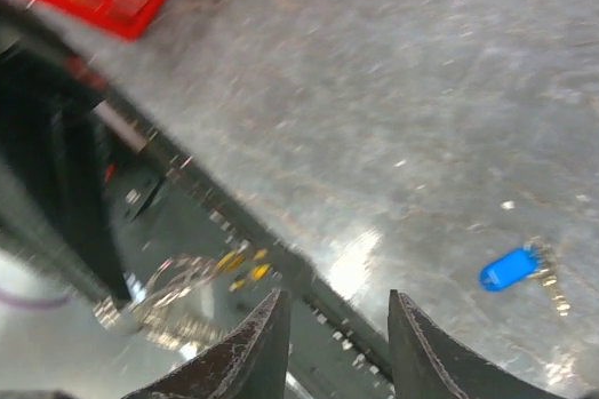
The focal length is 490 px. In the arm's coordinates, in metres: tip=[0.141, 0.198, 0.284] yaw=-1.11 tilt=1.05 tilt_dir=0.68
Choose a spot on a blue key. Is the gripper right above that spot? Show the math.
Blue key: at (516, 265)
Spot straight below the gripper: (464, 304)
Error right in the picture ≈ 0.042 m
Error up in the picture ≈ 0.031 m
Picture right, in the arm's axes = (cos(yaw), sin(yaw)) = (cos(-1.11), sin(-1.11)) = (0.445, -0.896)
Picture up, in the arm's axes = (-sin(yaw), cos(yaw)) = (0.896, 0.445)
Move = error right · picture right + error up · picture up = 0.042 · (0.445, -0.896) + 0.031 · (0.896, 0.445) = (0.046, -0.024) m
Target = tip + move = (0.141, 0.198) + (0.046, -0.024) = (0.187, 0.174) m
Distance to move = √(0.046² + (-0.024)²) = 0.052 m
Lined up (within 0.02 m)? 0.052 ≥ 0.02, so no
